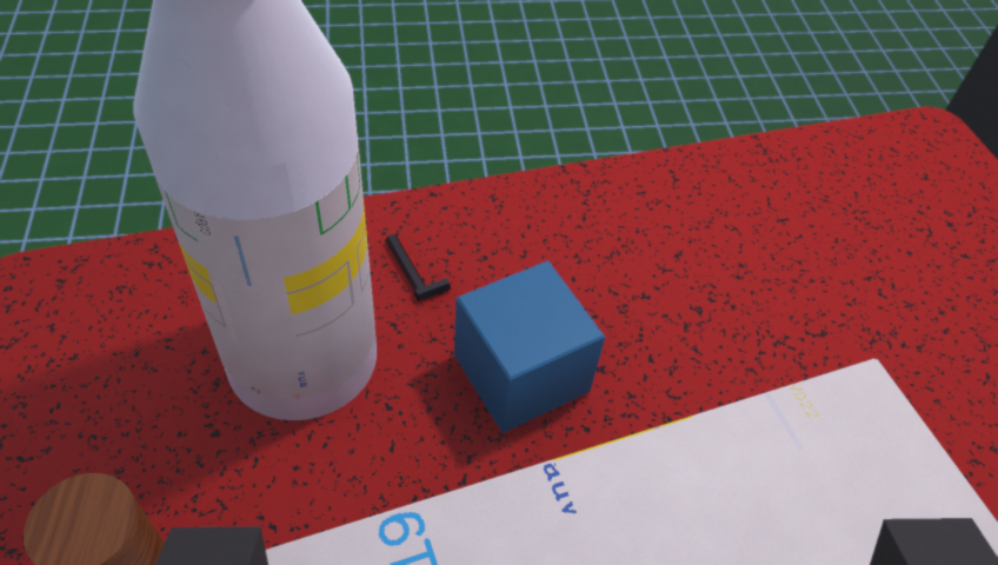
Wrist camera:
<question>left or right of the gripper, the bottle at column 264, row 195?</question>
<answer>left</answer>
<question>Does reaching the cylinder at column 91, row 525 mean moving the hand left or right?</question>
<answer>left</answer>
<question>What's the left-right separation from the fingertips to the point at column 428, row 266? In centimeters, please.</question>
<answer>left by 3.5</answer>
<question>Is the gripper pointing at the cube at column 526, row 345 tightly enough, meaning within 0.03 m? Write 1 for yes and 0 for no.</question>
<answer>0</answer>
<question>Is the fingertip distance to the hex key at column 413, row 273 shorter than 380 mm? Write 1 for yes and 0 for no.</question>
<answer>1</answer>
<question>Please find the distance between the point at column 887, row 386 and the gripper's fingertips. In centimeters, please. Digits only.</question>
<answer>21.8</answer>
